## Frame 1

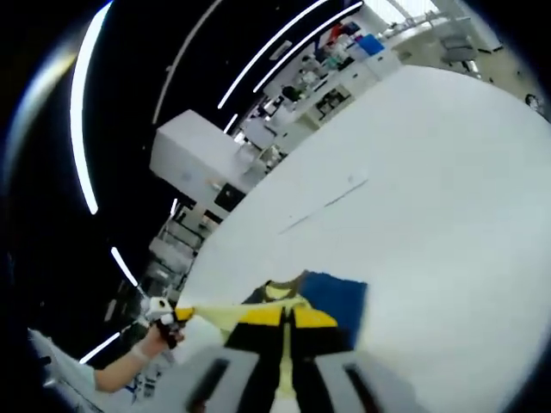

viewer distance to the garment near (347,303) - 21.2cm
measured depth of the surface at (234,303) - 48.5cm
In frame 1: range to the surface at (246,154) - 248.5cm
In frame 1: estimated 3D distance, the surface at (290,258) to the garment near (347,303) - 19.9cm
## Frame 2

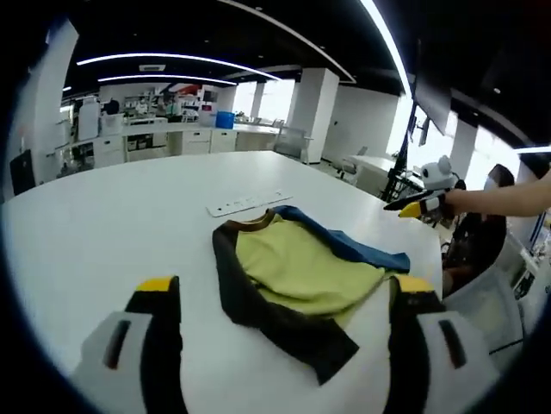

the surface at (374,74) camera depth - 330.3cm
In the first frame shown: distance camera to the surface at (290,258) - 39.7cm
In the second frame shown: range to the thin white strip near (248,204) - 52.4cm
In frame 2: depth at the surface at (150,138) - 346.7cm
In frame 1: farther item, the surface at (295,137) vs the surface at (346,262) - the surface at (295,137)
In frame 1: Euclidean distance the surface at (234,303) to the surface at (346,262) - 37.4cm
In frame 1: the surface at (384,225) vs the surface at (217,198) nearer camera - the surface at (384,225)
